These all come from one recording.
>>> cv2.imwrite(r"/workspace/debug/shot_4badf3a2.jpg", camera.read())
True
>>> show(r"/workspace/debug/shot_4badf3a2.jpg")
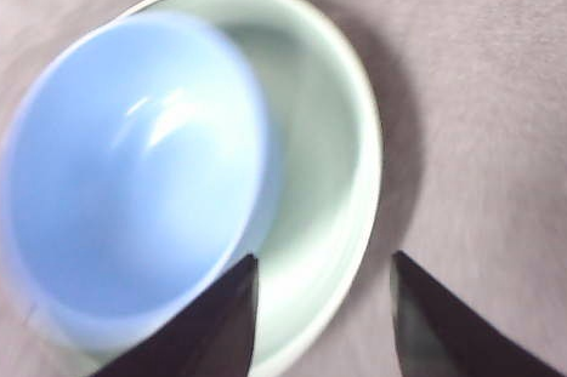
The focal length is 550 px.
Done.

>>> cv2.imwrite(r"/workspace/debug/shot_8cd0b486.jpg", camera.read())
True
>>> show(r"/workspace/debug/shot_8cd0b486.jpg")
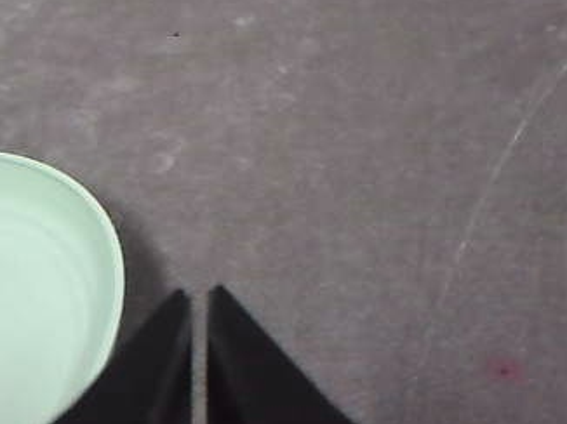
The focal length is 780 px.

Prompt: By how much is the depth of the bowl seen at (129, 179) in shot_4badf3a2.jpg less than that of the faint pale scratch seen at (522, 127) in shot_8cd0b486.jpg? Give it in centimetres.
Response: 6.5 centimeters

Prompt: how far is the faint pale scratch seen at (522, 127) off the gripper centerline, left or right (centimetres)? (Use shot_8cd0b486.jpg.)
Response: right by 14.4 centimeters

